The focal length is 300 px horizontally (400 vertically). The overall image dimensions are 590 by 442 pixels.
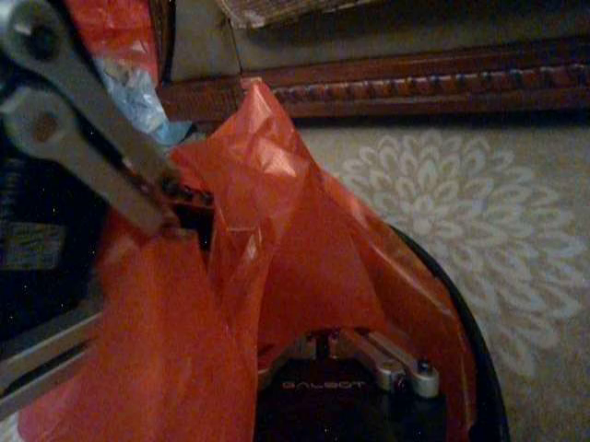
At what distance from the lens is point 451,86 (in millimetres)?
533

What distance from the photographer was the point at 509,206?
0.514m

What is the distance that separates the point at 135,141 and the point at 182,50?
693mm

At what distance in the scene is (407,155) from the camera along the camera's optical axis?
645mm

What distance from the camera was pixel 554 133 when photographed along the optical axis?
0.571 metres

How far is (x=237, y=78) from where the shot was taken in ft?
2.239

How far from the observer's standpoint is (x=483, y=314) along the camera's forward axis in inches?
16.86

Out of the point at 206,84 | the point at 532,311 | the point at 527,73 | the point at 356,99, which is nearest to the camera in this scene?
the point at 532,311

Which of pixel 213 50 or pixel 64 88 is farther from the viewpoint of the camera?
pixel 213 50

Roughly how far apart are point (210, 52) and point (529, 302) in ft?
2.254

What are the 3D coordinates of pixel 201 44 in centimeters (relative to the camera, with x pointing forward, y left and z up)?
(66.2, 21.6, 30.4)

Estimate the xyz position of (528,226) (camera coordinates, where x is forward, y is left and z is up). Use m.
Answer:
(0.485, -0.376, 0.001)

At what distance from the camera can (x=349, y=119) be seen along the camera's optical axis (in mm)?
760

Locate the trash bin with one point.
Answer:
[479,369]

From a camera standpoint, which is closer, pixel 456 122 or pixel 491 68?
pixel 491 68

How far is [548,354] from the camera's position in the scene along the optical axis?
38.1 centimetres

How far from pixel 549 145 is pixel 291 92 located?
20.01 inches

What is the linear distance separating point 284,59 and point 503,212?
46.8 centimetres
